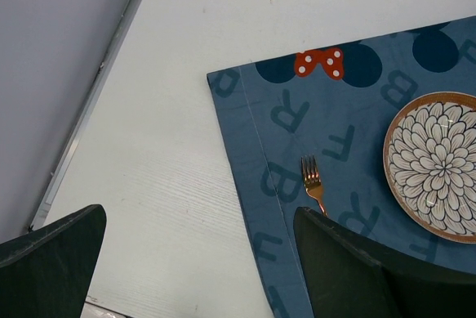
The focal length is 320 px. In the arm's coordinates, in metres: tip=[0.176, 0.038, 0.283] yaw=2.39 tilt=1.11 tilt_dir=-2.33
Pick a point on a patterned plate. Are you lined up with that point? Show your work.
Patterned plate: at (429, 147)
Going straight down, the gripper lands at: (202, 235)
Error right in the picture ≈ 0.320 m
Error up in the picture ≈ 0.122 m
Picture right, in the arm's axes = (cos(yaw), sin(yaw)) = (cos(2.39), sin(2.39)) = (-0.731, 0.683)
Picture up, in the arm's axes = (-sin(yaw), cos(yaw)) = (-0.683, -0.731)
Move = error right × picture right + error up × picture up = 0.320 × (-0.731, 0.683) + 0.122 × (-0.683, -0.731) = (-0.317, 0.129) m
Goal = tip + move = (0.176, 0.038) + (-0.317, 0.129) = (-0.141, 0.167) m
Length of the move = √((-0.317)² + 0.129²) = 0.342 m
Lined up (within 0.02 m)? 0.342 ≥ 0.02, so no
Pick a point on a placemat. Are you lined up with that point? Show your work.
Placemat: at (326, 102)
Going straight down, the gripper lands at: (202, 235)
Error right in the picture ≈ 0.178 m
Error up in the picture ≈ 0.190 m
Picture right, in the arm's axes = (cos(yaw), sin(yaw)) = (cos(2.39), sin(2.39)) = (-0.731, 0.683)
Picture up, in the arm's axes = (-sin(yaw), cos(yaw)) = (-0.683, -0.731)
Move = error right × picture right + error up × picture up = 0.178 × (-0.731, 0.683) + 0.190 × (-0.683, -0.731) = (-0.260, -0.017) m
Goal = tip + move = (0.176, 0.038) + (-0.260, -0.017) = (-0.084, 0.021) m
Length of the move = √((-0.260)² + (-0.017)²) = 0.261 m
Lined up (within 0.02 m)? 0.261 ≥ 0.02, so no
